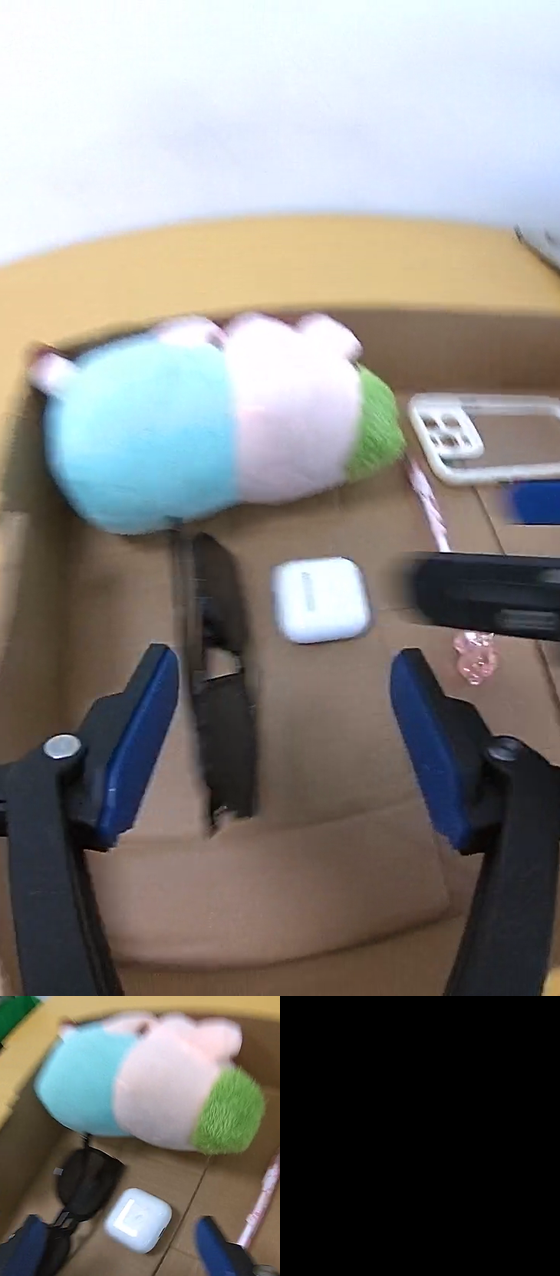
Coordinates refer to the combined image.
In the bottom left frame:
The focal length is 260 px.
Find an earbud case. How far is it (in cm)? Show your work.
Position in the image: (138, 1225)
Edge pixels: (122, 1244), (153, 1194)
Apparent size = sqrt((153 - 122)^2 + (1244 - 1194)^2) = 59 px
Actual size ≈ 4.3 cm
Distance = focal length * actual size / apparent size = 260 * 4.3 / 59 = 18.9 cm
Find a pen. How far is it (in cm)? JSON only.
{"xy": [264, 1196], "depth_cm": 16.1}
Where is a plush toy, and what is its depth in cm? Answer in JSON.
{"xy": [148, 1095], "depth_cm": 16.1}
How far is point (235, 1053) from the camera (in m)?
0.143
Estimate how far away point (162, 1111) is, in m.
0.159
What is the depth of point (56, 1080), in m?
0.200
